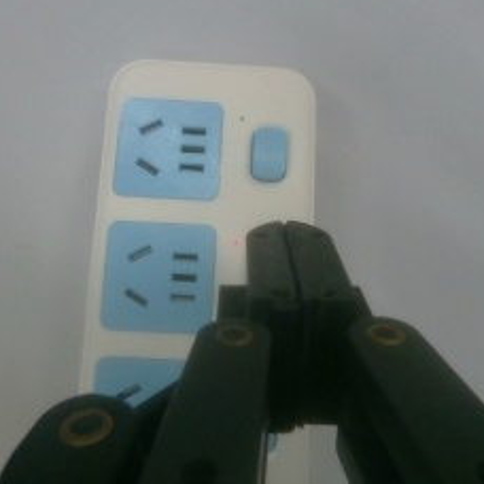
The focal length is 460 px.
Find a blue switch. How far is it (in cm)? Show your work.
Location: (268, 153)
Opposite edges: (269, 128), (269, 181)
Size in pixels = 181 - 128 = 53 px
Real size ≈ 1.8 cm
Depth = focal length * real size / size in pixels = 460 * 1.8 / 53 = 15.6 cm
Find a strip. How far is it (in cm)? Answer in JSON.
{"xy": [204, 206], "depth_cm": 15.0}
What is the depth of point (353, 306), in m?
0.082
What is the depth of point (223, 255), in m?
0.147
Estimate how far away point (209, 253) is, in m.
0.147
